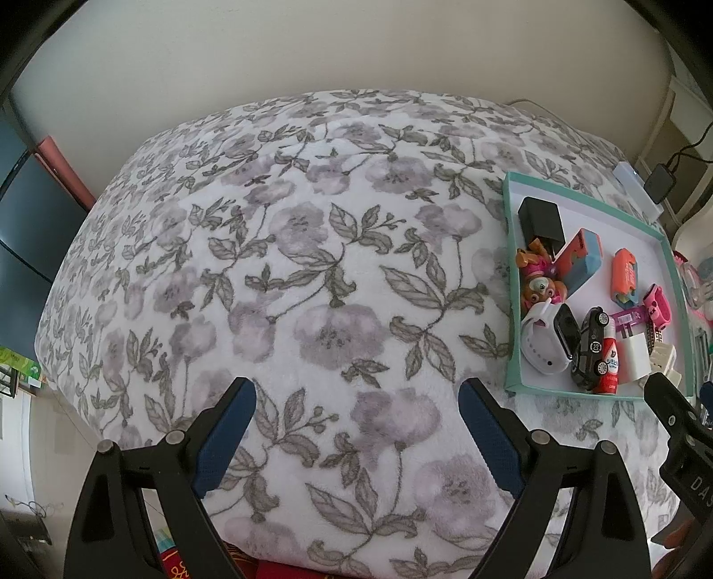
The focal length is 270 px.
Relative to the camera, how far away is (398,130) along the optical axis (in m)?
0.332

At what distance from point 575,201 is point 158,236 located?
564 mm

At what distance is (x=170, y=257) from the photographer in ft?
0.970

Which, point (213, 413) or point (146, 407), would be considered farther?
point (146, 407)

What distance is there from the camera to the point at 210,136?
0.428 metres

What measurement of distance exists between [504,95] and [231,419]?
64.1 centimetres

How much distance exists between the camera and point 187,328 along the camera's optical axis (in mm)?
249

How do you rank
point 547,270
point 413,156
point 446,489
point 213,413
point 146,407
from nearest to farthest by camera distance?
point 213,413 → point 446,489 → point 547,270 → point 146,407 → point 413,156

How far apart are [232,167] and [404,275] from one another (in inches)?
12.59

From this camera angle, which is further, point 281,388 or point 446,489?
point 281,388

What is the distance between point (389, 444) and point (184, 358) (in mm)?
211

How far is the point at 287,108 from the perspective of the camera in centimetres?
42.0

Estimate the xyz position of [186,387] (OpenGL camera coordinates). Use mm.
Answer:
(-164, -79, -223)

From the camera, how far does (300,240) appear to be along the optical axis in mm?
274

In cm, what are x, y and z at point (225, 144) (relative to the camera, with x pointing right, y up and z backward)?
(-23.7, 29.5, -39.7)

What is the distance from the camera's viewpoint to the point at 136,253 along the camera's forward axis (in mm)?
315

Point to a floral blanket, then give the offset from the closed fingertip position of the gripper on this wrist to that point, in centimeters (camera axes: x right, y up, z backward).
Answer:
[312, 290], offset (-3.9, 4.9, -11.8)

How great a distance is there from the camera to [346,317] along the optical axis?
23.3 cm
